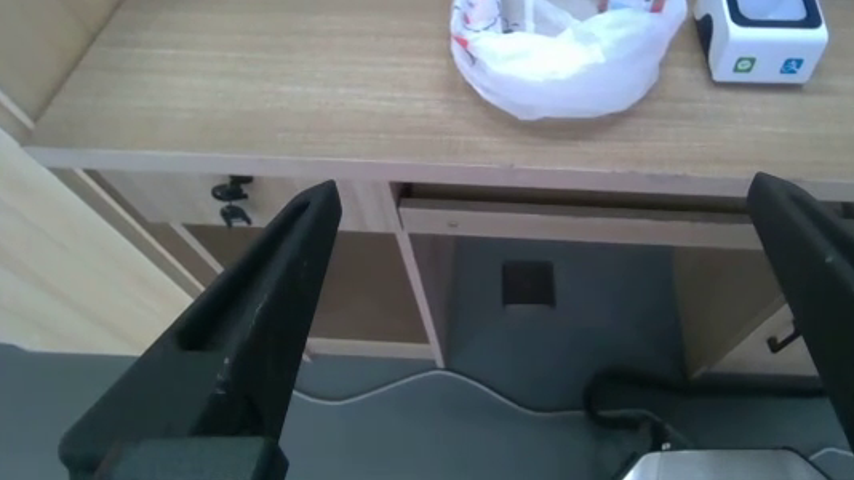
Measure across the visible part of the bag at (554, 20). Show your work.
True size: about 20.0 cm
Edges: (451, 20), (683, 20)
Size in pixels = 683 - 451 = 232 px
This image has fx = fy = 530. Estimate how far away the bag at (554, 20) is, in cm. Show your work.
Depth = focal length * true size / size in pixels = 530 * 20.0 / 232 = 45.7 cm
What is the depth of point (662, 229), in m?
0.557
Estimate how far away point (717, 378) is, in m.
1.075
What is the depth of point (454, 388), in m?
1.064
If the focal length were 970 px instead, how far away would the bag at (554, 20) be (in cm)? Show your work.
Depth = focal length * true size / size in pixels = 970 * 20.0 / 232 = 83.6 cm
